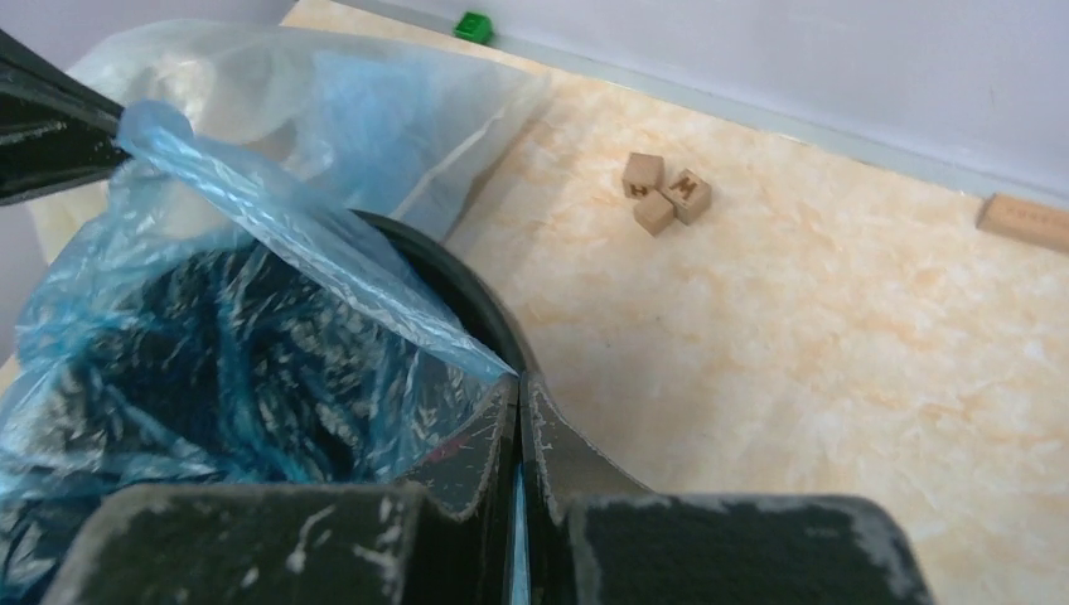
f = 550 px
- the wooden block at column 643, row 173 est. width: 1.4 inches
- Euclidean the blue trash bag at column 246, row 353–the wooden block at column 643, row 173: 13.6 inches
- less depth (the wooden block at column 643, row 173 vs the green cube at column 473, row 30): the wooden block
